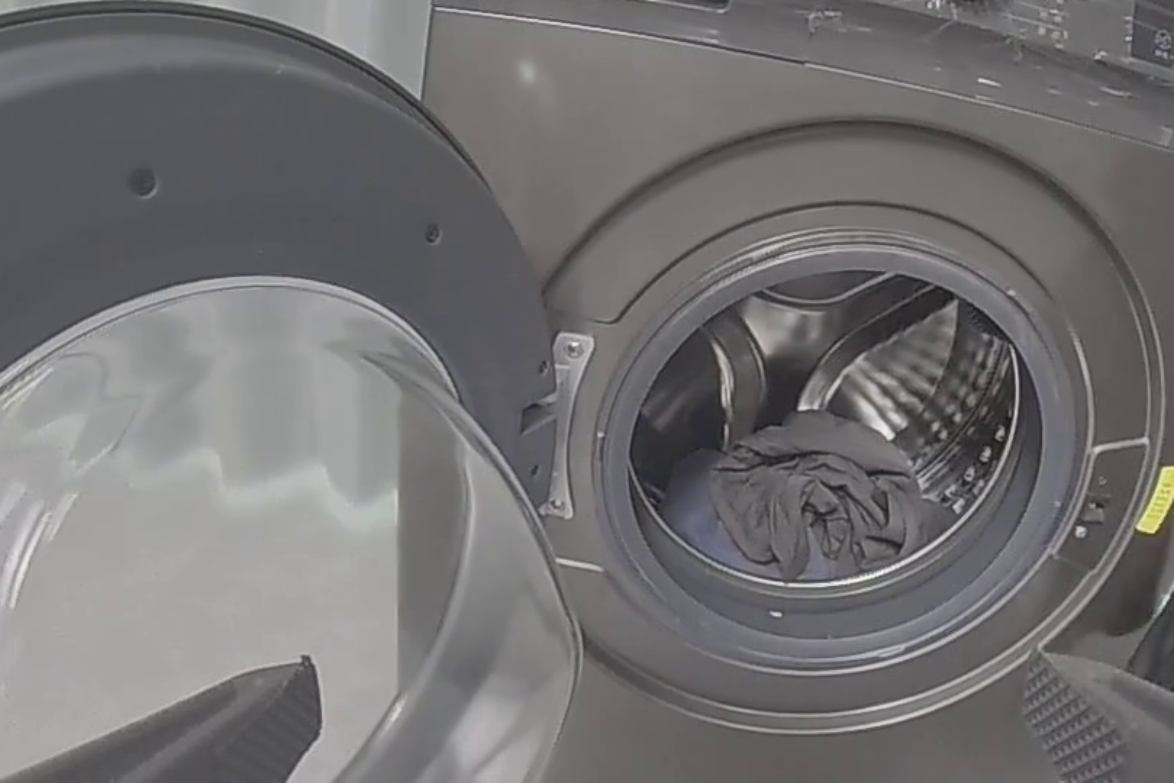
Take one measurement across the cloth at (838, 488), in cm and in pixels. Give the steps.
Actual span ≈ 17.8 cm
Opposite edges: (724, 533), (909, 461)
Span in the image = √((909 − 724)² + (533 − 461)²) = 199 px
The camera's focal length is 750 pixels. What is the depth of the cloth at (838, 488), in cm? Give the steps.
Depth = focal length × actual span / span in the image = 750 × 17.8 / 199 = 67.1 cm
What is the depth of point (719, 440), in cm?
78.5
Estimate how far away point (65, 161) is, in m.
0.170
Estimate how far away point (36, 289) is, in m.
0.170
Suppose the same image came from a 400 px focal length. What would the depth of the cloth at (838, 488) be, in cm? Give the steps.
Depth = focal length × actual span / span in the image = 400 × 17.8 / 199 = 35.8 cm
